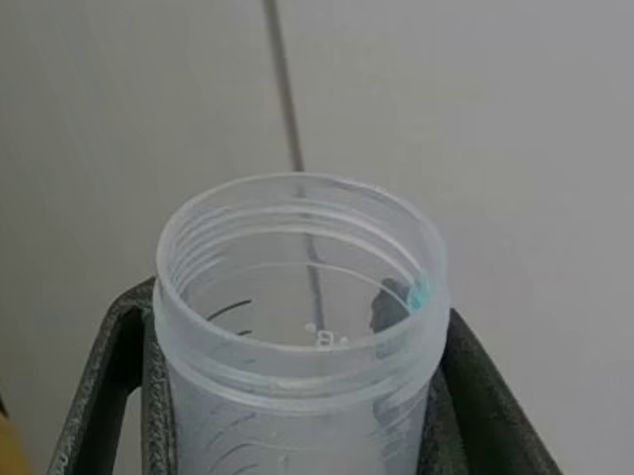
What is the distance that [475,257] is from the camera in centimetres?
41.7

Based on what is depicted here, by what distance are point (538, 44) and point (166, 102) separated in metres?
0.212

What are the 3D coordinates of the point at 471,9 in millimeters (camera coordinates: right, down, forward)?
(57, -85, 364)

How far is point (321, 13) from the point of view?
0.407m

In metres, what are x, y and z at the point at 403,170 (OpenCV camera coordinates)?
(0.037, -0.028, 0.420)

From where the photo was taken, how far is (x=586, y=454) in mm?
426

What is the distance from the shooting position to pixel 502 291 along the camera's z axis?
41.6cm

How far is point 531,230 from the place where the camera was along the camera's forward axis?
15.52 inches

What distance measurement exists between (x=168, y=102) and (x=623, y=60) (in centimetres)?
24.0

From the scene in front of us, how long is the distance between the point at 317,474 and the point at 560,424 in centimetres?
34.7

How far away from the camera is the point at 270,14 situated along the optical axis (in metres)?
0.422

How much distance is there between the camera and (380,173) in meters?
0.428

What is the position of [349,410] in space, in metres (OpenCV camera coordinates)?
(0.003, 0.019, 0.101)

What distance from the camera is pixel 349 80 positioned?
41.4cm

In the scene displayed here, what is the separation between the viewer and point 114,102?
52.0cm
